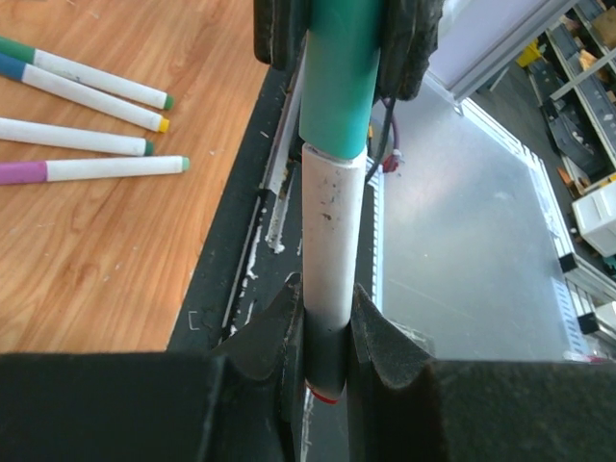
Estimate how far from the lens the point at 277,201 is. Report lengths in centimeters. Leave out the unit. 36.1
Verify: the point at 525,237 has smaller depth from the camera than the point at 410,202. No.
Which has the lower depth value, the point at 418,121 or the point at 499,319? point at 499,319
